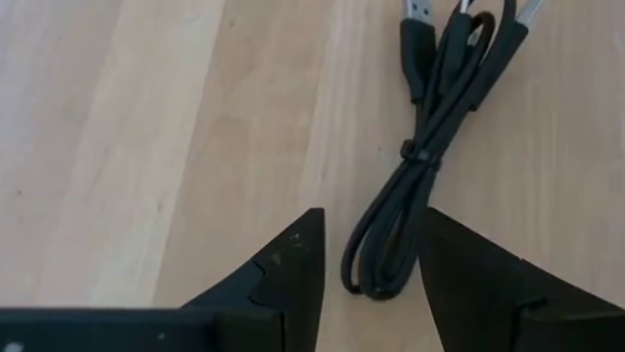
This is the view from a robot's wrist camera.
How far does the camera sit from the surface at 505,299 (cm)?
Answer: That's 6.1 cm.
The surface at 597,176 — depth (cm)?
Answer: Roughly 14.4 cm.
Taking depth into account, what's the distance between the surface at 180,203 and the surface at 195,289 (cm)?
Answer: Roughly 3.3 cm.
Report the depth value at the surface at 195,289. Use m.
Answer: The depth is 0.154 m.
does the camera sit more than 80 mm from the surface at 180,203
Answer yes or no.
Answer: Yes.
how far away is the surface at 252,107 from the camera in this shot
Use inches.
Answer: Looks like 6.5 in.
